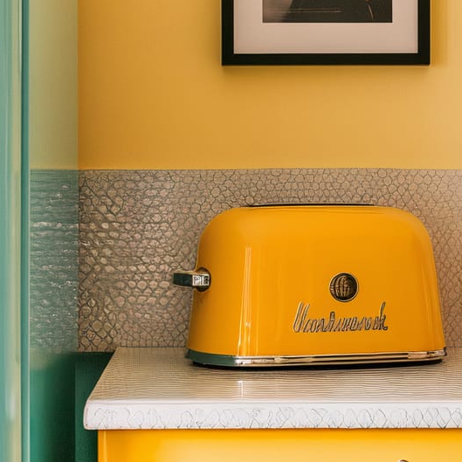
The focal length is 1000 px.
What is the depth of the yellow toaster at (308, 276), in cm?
141.2
